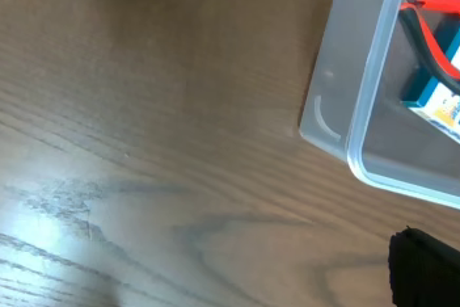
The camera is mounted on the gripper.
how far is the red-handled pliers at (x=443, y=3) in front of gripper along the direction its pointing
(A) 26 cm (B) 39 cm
(A) 26 cm
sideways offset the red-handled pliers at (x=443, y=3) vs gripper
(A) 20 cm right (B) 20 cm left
(A) 20 cm right
